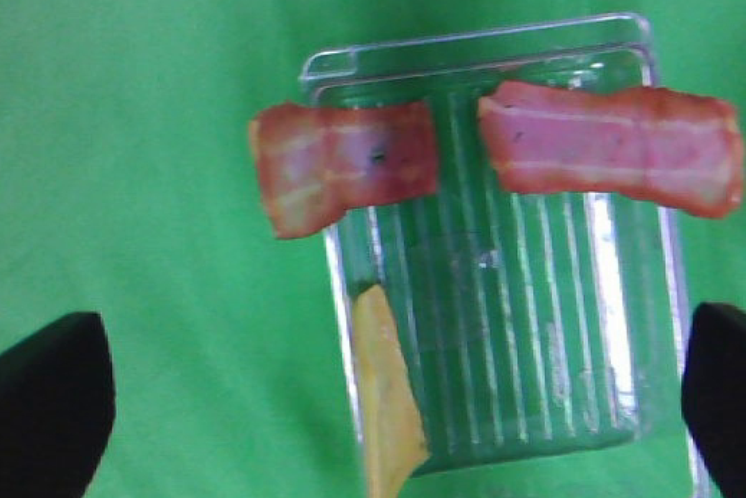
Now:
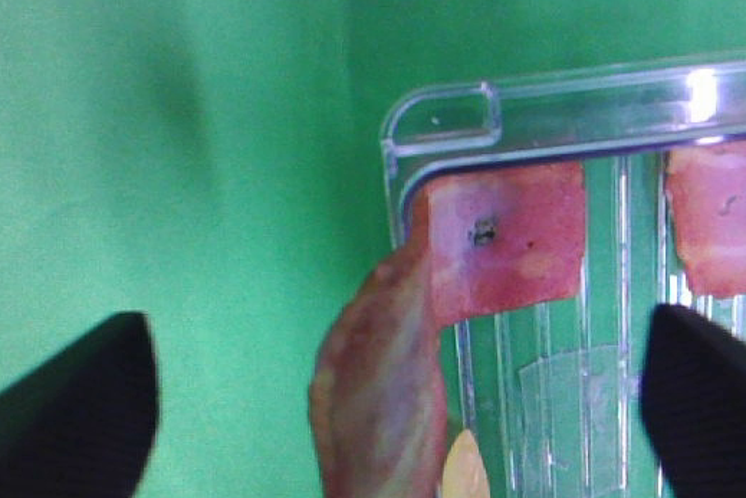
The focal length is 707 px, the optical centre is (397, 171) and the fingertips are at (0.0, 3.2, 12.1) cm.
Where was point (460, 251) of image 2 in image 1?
[364, 166]
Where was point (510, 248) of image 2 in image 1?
[393, 163]
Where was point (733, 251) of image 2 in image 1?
[524, 164]
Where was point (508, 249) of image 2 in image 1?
[391, 164]
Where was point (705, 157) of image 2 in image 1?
[499, 108]
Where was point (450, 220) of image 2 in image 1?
[356, 147]
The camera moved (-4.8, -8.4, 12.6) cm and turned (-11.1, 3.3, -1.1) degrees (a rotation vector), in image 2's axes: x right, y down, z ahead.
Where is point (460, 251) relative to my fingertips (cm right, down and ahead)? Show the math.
Same point in image 1: (364, 166)
Lens distortion: small
With the camera's turn undone = (364, 166) rotated by (11.1, -3.3, 1.1) degrees = (323, 26)
Shift in y = 26 − 251 = -225 px
Pixels from centre = 26 − 171 = -145 px
Depth = (focal length × move down − pixels from centre × move ahead) ÷ shift = (707 × (-8.4) − (-145) × 12.6) ÷ (-225) = (-5938.8 − (-1827)) ÷ (-225) = -4111.8 ÷ (-225) = 18.3 cm
Right of the camera = (x − centre x) × depth ÷ focal length = (460 − 397) × 18.3 ÷ 707 = 1.6 cm
Down from the camera = (y − centre y) × depth ÷ focal length = (251 − 171) × 18.3 ÷ 707 = 2.1 cm
From the fingertips = (right, down, depth) − fingertips = (1.6, 2.1, 18.3) − (0.0, 3.2, 12.1) = (1.6, -1.1, 6.2) cm
Between the fingers? no
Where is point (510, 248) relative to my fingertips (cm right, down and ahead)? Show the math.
Same point in image 1: (393, 163)
Lens distortion: small
With the camera's turn undone = (393, 163) rotated by (11.1, -3.3, 1.1) degrees = (353, 23)
Shift in y = 23 − 248 = -225 px
Pixels from centre = 23 − 171 = -148 px
Depth = (focal length × move down − pixels from centre × move ahead) ÷ shift = (707 × (-8.4) − (-148) × 12.6) ÷ (-225) = (-5938.8 − (-1864.8)) ÷ (-225) = -4074 ÷ (-225) = 18.1 cm
Right of the camera = (x − centre x) × depth ÷ focal length = (510 − 397) × 18.1 ÷ 707 = 2.9 cm
Down from the camera = (y − centre y) × depth ÷ focal length = (248 − 171) × 18.1 ÷ 707 = 2.0 cm
From the fingertips = (right, down, depth) − fingertips = (2.9, 2.0, 18.1) − (0.0, 3.2, 12.1) = (2.9, -1.2, 6.0) cm
Between the fingers? no
